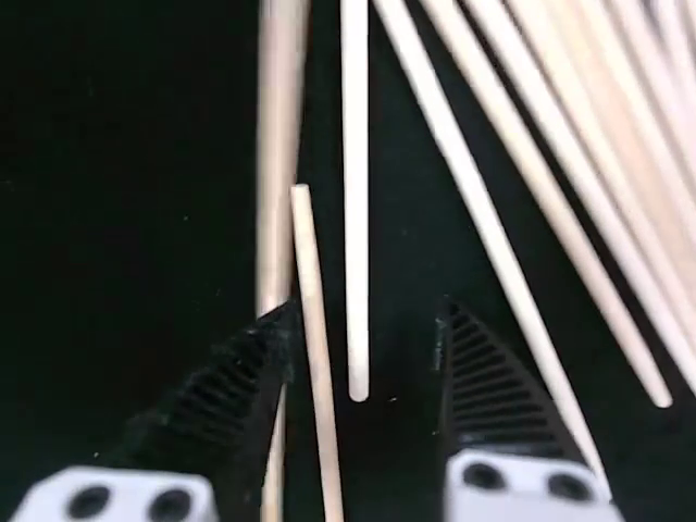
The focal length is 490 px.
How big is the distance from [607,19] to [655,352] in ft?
0.308

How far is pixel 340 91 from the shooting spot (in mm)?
116

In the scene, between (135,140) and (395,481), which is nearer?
(135,140)

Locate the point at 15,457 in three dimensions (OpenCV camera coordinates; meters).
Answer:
(-0.095, 0.060, 0.144)

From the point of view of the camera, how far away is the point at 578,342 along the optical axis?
0.464ft

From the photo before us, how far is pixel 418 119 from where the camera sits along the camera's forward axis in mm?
119

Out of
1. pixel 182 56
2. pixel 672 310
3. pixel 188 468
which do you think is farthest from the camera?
pixel 672 310

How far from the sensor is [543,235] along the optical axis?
0.427 ft

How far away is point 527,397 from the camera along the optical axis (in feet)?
0.302

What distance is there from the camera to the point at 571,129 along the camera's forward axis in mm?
121

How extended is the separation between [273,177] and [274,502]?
10.2 cm

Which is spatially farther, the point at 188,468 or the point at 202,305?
the point at 202,305

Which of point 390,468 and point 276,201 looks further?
point 390,468

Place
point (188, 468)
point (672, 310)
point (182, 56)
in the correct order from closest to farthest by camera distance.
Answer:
point (188, 468)
point (182, 56)
point (672, 310)

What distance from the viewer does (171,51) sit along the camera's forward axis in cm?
11.1

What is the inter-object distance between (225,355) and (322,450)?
59mm

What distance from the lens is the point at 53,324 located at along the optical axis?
13.1cm

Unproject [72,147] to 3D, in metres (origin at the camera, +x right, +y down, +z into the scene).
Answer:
(-0.063, -0.025, 0.117)

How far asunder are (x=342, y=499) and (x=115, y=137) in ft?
0.408

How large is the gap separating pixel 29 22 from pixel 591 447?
7.39 inches

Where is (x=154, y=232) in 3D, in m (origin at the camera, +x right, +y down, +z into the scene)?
(-0.047, -0.005, 0.124)

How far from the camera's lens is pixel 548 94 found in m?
0.117
